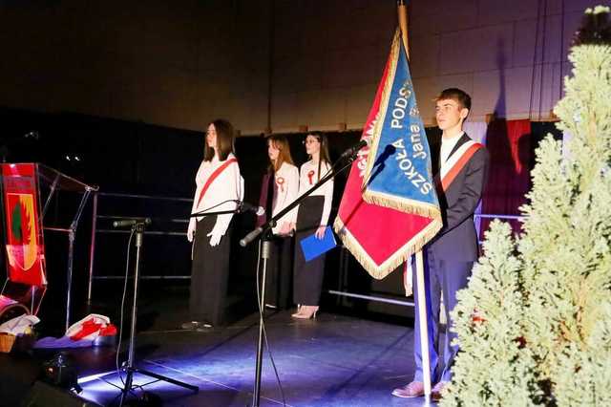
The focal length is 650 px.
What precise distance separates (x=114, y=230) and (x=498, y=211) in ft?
12.8

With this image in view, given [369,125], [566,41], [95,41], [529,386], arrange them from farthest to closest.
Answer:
1. [95,41]
2. [566,41]
3. [369,125]
4. [529,386]

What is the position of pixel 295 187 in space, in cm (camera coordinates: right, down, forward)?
(-9, -15, 601)

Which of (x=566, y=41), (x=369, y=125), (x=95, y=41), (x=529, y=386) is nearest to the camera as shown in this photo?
(x=529, y=386)

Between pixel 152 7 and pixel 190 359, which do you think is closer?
pixel 190 359

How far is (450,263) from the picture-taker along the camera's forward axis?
318cm

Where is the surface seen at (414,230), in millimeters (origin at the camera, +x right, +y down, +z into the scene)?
(517, 129, 3078)

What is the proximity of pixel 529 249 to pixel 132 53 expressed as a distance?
7361 mm

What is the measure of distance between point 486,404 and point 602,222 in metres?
0.46

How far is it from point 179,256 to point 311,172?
277 cm

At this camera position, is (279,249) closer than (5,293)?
No

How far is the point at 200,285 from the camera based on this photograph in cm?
508

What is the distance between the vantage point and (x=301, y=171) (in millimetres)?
6062

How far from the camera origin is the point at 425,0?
725cm

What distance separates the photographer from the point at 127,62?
796 centimetres

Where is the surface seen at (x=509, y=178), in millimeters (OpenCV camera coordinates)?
(1801, -224, 5746)

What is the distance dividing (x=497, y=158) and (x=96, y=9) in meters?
4.94

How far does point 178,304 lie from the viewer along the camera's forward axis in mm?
6289

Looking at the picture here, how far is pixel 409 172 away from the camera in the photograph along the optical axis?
303 cm

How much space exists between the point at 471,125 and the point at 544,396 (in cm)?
486

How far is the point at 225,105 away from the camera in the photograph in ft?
29.6

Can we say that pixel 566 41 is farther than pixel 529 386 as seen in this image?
Yes

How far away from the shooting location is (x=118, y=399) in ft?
9.88
